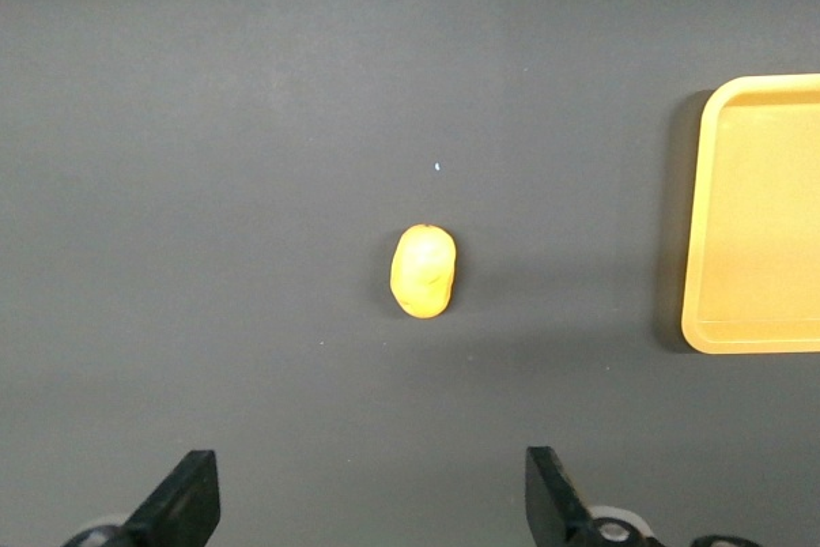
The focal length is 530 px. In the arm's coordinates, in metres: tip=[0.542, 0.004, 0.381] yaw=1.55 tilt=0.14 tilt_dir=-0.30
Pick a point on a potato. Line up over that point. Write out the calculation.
Potato: pixel (422, 267)
Where the gripper would land: (409, 272)
Gap right in the image ≈ 0.013 m
Gap up in the image ≈ 0.005 m
Image right, in the arm's axes = (cos(yaw), sin(yaw)) = (cos(1.55), sin(1.55)) = (0.021, 1.000)
Image up, in the arm's axes = (-sin(yaw), cos(yaw)) = (-1.000, 0.021)
Move = gap right × image right + gap up × image up = 0.013 × (0.021, 1.000) + 0.005 × (-1.000, 0.021) = (-0.005, 0.013) m
Target = tip + move = (0.542, 0.004) + (-0.005, 0.013) = (0.537, 0.017) m
Distance to move = √((-0.005)² + 0.013²) = 0.014 m
Lined up already (within 0.02 m)? 0.014 < 0.02, so yes
